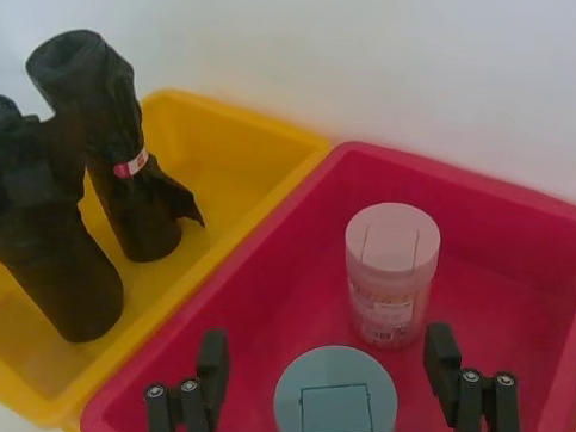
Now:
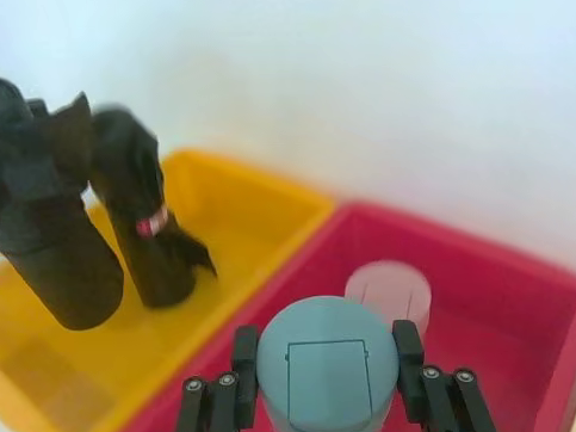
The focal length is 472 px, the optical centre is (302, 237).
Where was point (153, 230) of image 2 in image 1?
[131, 170]
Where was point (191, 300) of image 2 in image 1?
[176, 250]
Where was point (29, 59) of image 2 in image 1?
out of view
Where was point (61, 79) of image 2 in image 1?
[25, 14]
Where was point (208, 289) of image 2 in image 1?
[193, 238]
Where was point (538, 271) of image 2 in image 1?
[555, 208]
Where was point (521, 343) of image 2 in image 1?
[532, 287]
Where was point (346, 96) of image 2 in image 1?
[343, 15]
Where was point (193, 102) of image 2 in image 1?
[172, 32]
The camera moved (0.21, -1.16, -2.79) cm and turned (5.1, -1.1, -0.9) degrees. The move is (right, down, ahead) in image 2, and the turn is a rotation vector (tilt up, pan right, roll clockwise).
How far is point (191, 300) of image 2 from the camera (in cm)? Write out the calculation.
Same point in image 1: (176, 250)
Lens distortion: small
Without the rotation = (176, 250) rotated by (-5.1, 1.1, 0.9) degrees = (184, 290)
Disparity in y = 290 - 300 = -10 px
Pixels from centre = 290 - 237 = 53 px
Depth = (focal length * move down - pixels from centre * move ahead) / disparity = (472 * (-1.16) - 53 * (-2.79)) / (-10) = (-547.52 - (-147.87)) / (-10) = -399.65 / (-10) = 40.0 cm
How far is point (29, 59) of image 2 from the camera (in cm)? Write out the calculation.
Same point in image 1: out of view, so can't triangulate
Depth ≈ 57.8 cm
